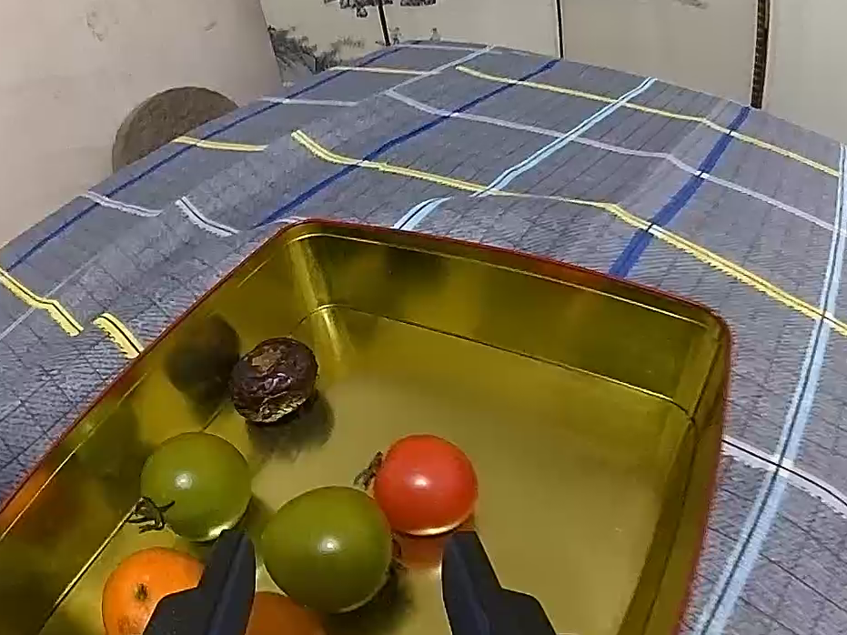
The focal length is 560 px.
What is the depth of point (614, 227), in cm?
25.3
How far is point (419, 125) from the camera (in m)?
0.397
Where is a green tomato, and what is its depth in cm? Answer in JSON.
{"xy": [328, 548], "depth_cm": 14.3}
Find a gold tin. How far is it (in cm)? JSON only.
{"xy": [670, 368], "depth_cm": 17.4}
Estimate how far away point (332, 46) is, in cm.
137.8
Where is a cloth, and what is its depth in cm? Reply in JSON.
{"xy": [805, 296], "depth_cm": 20.7}
